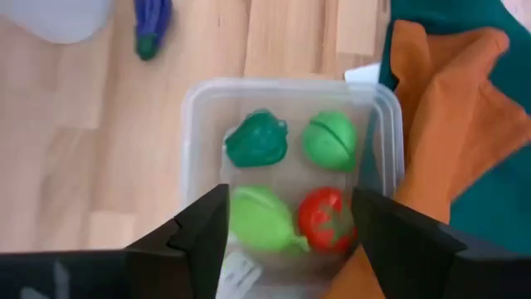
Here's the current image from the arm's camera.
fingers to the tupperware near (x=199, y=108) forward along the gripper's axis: 4 inches
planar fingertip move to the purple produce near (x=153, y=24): Left by 4 inches / up by 3 inches
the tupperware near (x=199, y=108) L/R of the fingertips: Left
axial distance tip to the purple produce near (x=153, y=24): 7 inches
